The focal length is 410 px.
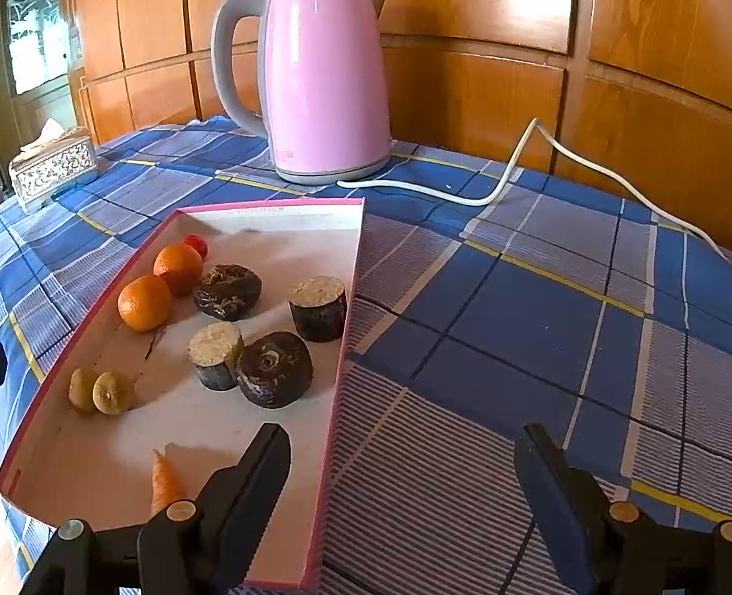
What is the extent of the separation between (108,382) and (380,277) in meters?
0.206

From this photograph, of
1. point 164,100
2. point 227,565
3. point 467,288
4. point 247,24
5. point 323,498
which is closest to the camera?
point 227,565

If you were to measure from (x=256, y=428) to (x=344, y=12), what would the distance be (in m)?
0.393

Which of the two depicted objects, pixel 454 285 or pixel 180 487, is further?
pixel 454 285

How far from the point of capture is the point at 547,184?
1.444ft

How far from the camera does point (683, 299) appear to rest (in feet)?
0.936

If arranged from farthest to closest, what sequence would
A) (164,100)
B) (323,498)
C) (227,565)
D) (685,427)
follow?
(164,100) > (685,427) > (323,498) > (227,565)

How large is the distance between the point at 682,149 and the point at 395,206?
0.359 metres

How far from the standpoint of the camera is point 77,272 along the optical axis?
354 millimetres

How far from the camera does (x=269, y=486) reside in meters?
0.092

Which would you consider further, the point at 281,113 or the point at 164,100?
the point at 164,100

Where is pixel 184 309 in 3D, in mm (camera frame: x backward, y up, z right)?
(-286, -8, -137)

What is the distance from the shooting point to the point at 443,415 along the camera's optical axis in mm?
214

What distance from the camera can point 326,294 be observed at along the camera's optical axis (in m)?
0.247

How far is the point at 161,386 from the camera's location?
229 mm

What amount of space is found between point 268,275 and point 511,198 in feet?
0.887

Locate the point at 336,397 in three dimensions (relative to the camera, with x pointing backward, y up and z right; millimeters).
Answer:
(-185, -46, -14)

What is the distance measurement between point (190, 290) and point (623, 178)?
45.2 cm

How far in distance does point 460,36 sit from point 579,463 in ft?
1.669

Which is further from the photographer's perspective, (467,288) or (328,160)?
(328,160)

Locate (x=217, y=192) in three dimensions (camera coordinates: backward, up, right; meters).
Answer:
(-0.469, 0.129, -0.184)

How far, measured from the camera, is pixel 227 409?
0.215 metres

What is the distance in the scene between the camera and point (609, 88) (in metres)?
0.378
